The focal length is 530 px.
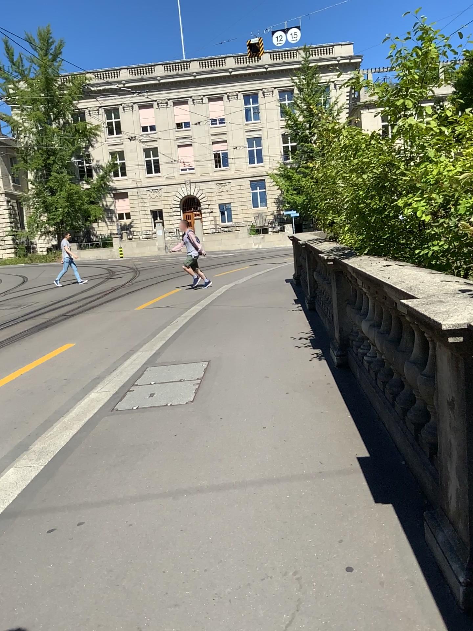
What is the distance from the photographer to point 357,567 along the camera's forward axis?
2.14 metres

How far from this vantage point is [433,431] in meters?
2.62

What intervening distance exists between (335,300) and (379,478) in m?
2.40

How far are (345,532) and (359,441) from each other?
1.01m

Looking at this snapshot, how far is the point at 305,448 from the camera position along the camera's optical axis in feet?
10.8

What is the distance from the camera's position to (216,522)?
2576mm

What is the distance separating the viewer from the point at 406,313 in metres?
2.27

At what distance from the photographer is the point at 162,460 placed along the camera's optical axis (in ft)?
11.0

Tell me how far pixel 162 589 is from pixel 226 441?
144 cm

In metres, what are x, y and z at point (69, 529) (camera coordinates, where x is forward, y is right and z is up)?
(2.68, -0.86, -1.10)

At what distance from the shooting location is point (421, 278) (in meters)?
2.54

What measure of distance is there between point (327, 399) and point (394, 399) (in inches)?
41.2

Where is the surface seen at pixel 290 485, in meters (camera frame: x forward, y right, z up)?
(2.85, 0.29, -0.93)

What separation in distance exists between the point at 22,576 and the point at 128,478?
35.0 inches

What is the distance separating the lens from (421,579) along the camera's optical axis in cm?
205

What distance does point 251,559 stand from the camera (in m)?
2.27

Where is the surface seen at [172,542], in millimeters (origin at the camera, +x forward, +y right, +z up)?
(2459, -303, -1066)
